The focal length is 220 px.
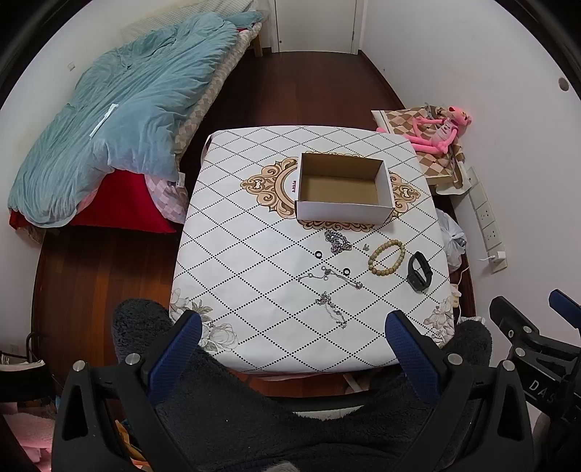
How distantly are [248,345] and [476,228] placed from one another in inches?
36.73

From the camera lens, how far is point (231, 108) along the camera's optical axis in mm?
1283

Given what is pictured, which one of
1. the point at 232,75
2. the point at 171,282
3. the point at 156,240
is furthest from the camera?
the point at 232,75

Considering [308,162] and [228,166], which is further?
[228,166]

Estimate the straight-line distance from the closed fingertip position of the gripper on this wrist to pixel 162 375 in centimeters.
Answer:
8.3

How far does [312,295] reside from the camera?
384 millimetres

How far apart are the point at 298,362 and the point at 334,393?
497mm

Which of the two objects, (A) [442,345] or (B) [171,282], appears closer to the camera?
(A) [442,345]

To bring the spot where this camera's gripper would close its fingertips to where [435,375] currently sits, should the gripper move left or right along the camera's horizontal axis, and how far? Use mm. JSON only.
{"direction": "right", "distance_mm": 53}

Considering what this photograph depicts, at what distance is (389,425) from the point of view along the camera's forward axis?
0.799ft

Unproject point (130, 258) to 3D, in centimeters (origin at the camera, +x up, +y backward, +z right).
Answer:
(-5.9, -89.3, -80.3)

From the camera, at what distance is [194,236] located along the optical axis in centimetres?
43.3

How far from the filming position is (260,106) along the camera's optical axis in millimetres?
1276

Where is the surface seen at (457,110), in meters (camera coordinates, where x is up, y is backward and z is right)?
(0.567, -0.599, 0.686)

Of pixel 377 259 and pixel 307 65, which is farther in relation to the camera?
pixel 307 65

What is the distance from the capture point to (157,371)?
0.064 m

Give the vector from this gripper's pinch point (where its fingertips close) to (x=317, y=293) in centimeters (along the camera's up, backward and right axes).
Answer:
(-4.7, -25.5, 4.5)

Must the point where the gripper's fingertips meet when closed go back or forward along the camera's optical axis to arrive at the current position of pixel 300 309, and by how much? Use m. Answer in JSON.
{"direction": "forward", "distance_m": 0.245}

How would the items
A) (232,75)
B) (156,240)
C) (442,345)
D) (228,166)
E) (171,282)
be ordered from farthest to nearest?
(232,75) > (156,240) > (171,282) > (228,166) > (442,345)

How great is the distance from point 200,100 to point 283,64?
59.51 inches

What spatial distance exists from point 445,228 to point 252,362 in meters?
0.824

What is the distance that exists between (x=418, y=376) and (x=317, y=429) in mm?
294

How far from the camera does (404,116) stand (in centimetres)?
85.4

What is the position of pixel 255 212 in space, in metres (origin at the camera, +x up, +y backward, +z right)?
(0.071, -0.449, -0.075)

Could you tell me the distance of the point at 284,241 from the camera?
424mm

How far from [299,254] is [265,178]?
196 millimetres

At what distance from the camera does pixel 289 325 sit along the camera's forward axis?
0.366 m
